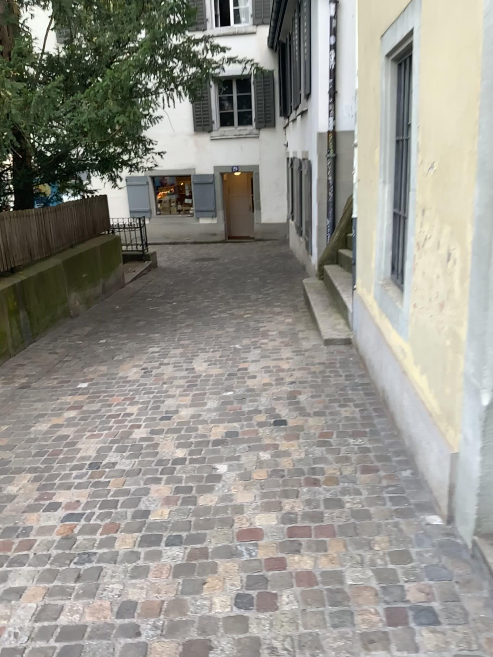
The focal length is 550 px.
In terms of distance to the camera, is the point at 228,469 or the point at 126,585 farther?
the point at 228,469

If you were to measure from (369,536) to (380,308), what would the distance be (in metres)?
1.91

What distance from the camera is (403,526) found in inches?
93.2

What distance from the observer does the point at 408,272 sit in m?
2.85

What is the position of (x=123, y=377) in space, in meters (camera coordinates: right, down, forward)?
(-1.05, 0.48, 4.71)

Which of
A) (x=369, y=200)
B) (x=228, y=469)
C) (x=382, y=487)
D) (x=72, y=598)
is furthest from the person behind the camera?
(x=369, y=200)

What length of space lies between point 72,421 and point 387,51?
3.22 metres

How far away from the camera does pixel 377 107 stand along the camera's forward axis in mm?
3637

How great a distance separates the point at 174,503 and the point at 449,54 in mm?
2376

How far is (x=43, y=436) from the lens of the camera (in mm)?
3641

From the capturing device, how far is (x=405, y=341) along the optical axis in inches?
118

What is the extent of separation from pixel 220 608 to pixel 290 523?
22.5 inches

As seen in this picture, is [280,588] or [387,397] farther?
[387,397]

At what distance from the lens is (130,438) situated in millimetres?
3488

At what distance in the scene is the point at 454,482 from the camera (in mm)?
2186

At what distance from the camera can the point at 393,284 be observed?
3.88 meters

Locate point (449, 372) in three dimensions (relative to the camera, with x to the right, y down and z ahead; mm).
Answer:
(844, 211, 2256)

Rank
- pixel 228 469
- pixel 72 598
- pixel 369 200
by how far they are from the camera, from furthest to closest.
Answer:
pixel 369 200
pixel 228 469
pixel 72 598

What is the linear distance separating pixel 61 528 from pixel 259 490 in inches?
38.1

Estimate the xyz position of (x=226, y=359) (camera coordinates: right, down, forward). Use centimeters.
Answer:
(-17, 34, 489)

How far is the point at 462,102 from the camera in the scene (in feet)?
6.57

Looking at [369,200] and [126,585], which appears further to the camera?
[369,200]

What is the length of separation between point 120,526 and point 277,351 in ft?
8.55
